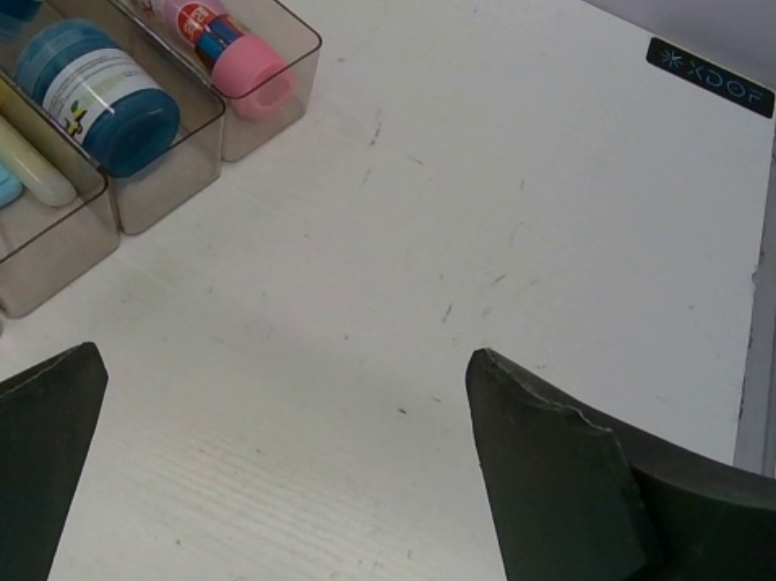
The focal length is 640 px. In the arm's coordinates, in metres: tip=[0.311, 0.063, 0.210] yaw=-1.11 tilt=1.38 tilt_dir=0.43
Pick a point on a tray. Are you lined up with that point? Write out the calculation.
Tray: pixel (36, 268)
Where the gripper would land if lowered straight down: (238, 506)
Gap right in the image ≈ -0.109 m
Gap up in the image ≈ 0.104 m
Image right, in the arm's axes = (cos(yaw), sin(yaw)) = (cos(-1.11), sin(-1.11)) = (0.445, -0.896)
Image up, in the arm's axes = (-sin(yaw), cos(yaw)) = (0.896, 0.445)
Move = gap right × image right + gap up × image up = -0.109 × (0.445, -0.896) + 0.104 × (0.896, 0.445) = (0.045, 0.144) m
New position = tip + move = (0.311, 0.063) + (0.045, 0.144) = (0.356, 0.207) m
Length of the move = √(0.045² + 0.144²) = 0.151 m
Lined up (within 0.02 m)? 0.151 ≥ 0.02, so no
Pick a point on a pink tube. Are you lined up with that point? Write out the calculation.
Pink tube: pixel (205, 26)
Where the gripper would land if lowered straight down: (238, 506)
Gap right in the image ≈ -0.041 m
Gap up in the image ≈ 0.277 m
Image right, in the arm's axes = (cos(yaw), sin(yaw)) = (cos(-1.11), sin(-1.11)) = (0.445, -0.896)
Image up, in the arm's axes = (-sin(yaw), cos(yaw)) = (0.896, 0.445)
Move = gap right × image right + gap up × image up = -0.041 × (0.445, -0.896) + 0.277 × (0.896, 0.445) = (0.230, 0.160) m
New position = tip + move = (0.311, 0.063) + (0.230, 0.160) = (0.541, 0.223) m
Length of the move = √(0.230² + 0.160²) = 0.280 m
Lined up (within 0.02 m)? 0.280 ≥ 0.02, so no
